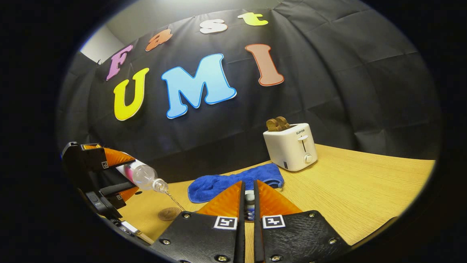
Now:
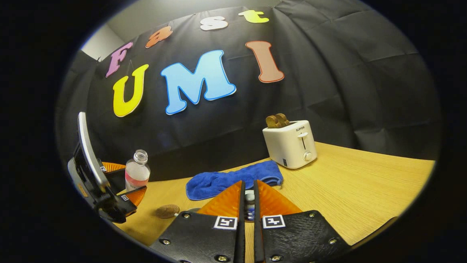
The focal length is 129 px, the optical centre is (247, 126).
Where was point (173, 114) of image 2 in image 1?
[174, 118]
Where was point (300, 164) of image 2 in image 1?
[301, 166]
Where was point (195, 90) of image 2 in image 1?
[196, 94]
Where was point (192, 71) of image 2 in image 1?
[193, 75]
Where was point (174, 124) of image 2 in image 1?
[175, 128]
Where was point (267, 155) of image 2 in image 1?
[268, 158]
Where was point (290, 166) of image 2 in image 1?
[291, 169]
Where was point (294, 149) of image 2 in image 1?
[294, 151]
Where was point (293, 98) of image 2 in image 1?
[293, 101]
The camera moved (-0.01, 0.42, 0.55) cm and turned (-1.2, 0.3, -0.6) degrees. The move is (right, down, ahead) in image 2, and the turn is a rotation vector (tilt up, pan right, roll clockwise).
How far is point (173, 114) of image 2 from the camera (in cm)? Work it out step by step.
In image 1: (174, 118)
Lens distortion: too large to triangulate
Estimated depth ~ 52.2 cm
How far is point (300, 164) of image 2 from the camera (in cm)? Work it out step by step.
In image 1: (301, 166)
Lens distortion: too large to triangulate
Estimated depth ~ 36.5 cm
